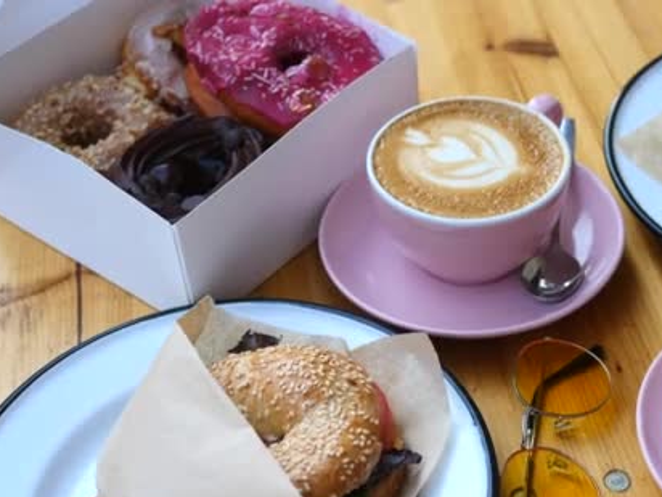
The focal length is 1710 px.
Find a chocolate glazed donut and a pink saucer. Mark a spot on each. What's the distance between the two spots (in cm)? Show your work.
Chocolate glazed donut: pixel (185, 163), depth ≈ 89.5 cm
Pink saucer: pixel (457, 303), depth ≈ 87.4 cm
Difference across the image ≈ 15.9 cm
Depth difference = 89.5 - 87.4 = 2.1 cm
Straight-line distance = sqrt(difference across the image^2 + depth difference^2) = sqrt(15.9^2 + 2.1^2) = 16.0 cm
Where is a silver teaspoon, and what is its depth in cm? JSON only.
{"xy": [555, 258], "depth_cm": 88.0}
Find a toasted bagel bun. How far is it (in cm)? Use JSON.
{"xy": [309, 415], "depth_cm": 76.9}
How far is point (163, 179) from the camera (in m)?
0.88
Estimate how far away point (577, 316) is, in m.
0.88
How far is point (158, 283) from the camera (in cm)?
86.5
